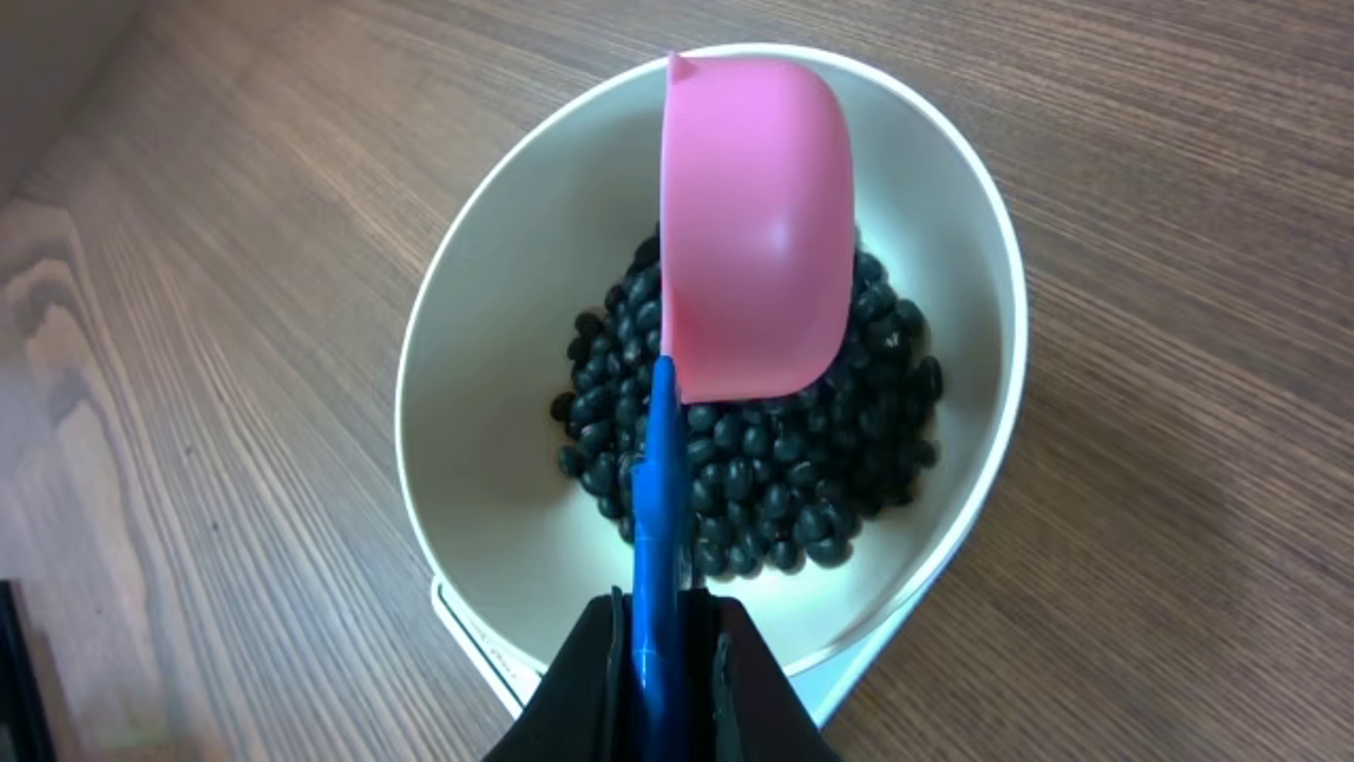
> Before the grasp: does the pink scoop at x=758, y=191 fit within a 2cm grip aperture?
No.
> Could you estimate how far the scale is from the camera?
20.6cm.
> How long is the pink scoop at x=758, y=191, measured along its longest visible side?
6.6cm.
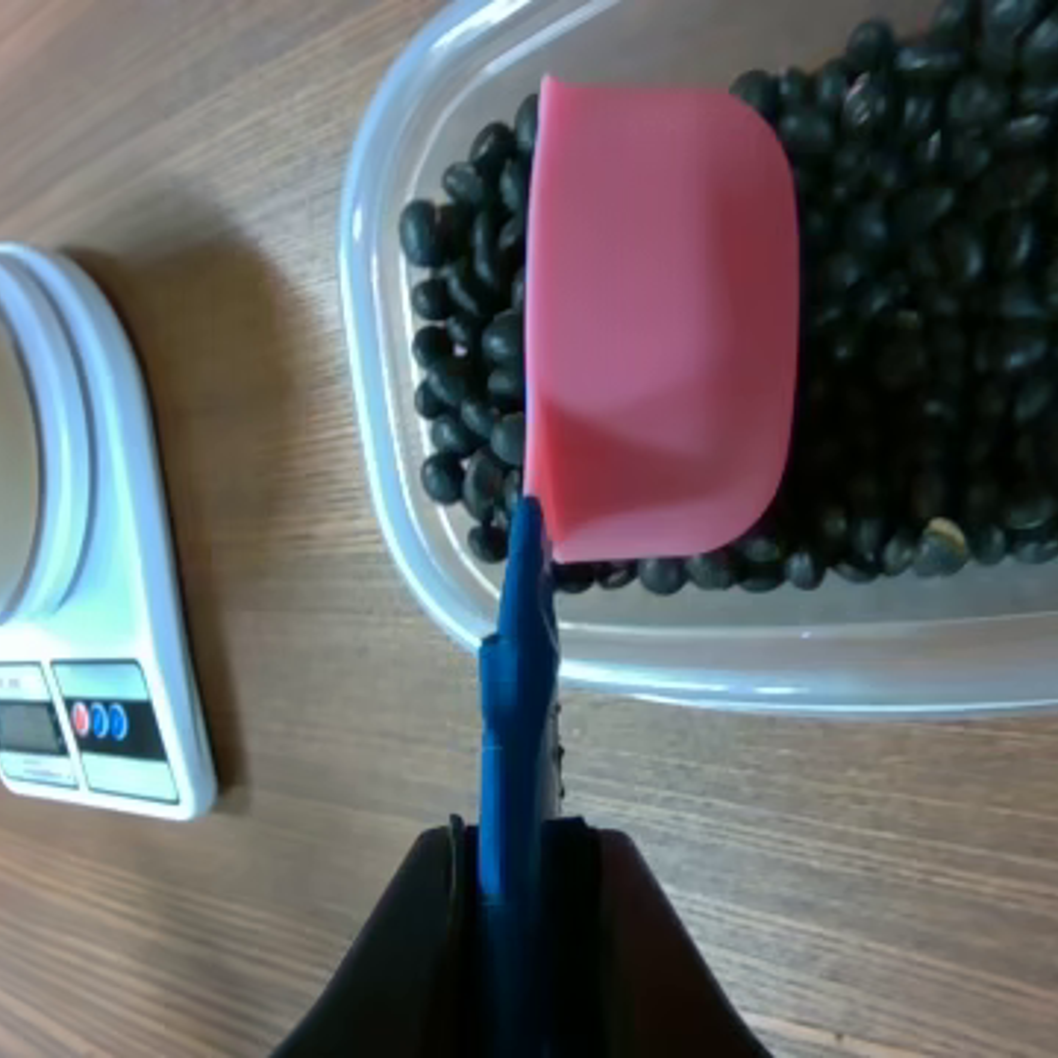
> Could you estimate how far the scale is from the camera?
35.8cm.
